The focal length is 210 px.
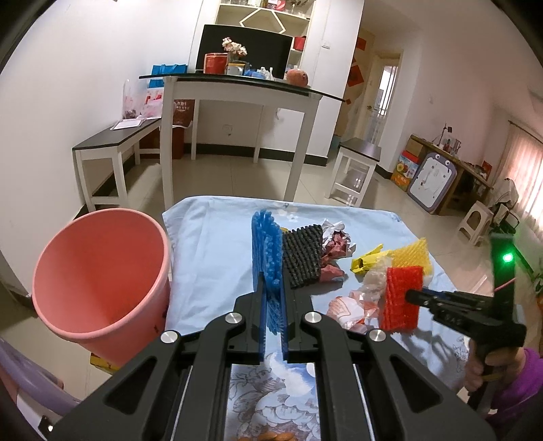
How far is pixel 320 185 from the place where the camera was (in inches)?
72.29

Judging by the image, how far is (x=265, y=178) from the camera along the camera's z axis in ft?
5.641

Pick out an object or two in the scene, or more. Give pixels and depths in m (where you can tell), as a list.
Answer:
- pink plastic bin (102, 278): 0.284 m
- blue foam net (265, 251)

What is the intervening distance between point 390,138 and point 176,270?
3059 mm

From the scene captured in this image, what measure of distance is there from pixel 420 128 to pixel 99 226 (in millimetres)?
3324

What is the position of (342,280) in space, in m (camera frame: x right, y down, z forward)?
(0.103, 0.084, 0.287)

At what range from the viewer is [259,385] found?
0.517ft

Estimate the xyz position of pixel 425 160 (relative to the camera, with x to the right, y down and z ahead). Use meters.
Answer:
(1.939, -0.793, 2.026)

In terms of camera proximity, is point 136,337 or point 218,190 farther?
point 218,190

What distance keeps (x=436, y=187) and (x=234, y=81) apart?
2.427 meters

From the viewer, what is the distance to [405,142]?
7.453ft

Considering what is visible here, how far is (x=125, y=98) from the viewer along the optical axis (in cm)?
105.9

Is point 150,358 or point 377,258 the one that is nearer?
point 150,358

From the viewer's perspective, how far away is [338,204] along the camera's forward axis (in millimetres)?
1601

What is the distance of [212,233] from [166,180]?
2.242 feet

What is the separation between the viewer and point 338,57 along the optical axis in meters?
1.535

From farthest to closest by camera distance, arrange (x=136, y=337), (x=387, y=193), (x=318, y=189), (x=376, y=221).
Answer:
1. (x=387, y=193)
2. (x=318, y=189)
3. (x=376, y=221)
4. (x=136, y=337)

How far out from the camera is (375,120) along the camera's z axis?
2867 mm
